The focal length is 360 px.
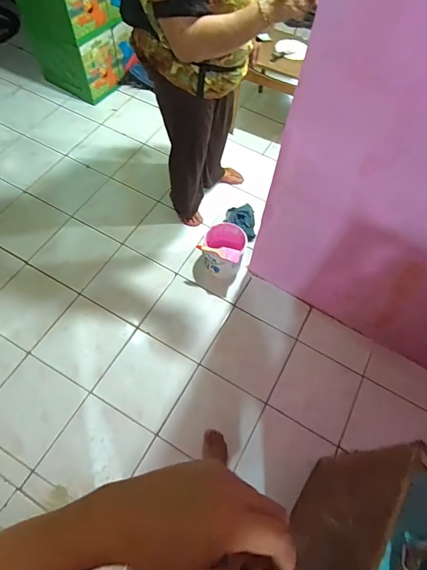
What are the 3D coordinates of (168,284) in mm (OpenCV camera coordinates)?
(-208, -6, 1683)

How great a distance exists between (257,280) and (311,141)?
751 millimetres

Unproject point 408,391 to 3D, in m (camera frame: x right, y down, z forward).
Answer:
(0.782, 0.423, 1.439)

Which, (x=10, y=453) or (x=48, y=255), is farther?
(x=48, y=255)

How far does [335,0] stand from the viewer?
2.368 ft

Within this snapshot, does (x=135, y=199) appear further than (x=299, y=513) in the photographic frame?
Yes

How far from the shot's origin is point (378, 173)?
39.51 inches

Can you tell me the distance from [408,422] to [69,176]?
77.88 inches

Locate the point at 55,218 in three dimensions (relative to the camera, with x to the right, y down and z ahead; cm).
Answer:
(-78.2, -33.4, 180.6)

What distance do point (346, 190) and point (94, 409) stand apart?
120.3 centimetres

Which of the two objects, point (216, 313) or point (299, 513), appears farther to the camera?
point (216, 313)

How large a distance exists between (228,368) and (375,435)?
0.601m

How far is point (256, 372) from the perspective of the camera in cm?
149.1

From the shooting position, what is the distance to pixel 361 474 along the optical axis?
854mm

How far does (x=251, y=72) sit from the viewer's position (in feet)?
6.776

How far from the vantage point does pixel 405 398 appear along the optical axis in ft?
4.638

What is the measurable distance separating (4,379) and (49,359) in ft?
0.615

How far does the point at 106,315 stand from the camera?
1.590 m

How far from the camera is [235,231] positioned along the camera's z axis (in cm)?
160.6

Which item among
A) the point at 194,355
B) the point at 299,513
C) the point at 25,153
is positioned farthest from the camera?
the point at 25,153

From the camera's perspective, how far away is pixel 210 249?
1523mm

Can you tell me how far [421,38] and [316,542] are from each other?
1.209m

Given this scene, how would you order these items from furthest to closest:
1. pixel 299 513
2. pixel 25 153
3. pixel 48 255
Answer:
pixel 25 153 > pixel 48 255 > pixel 299 513
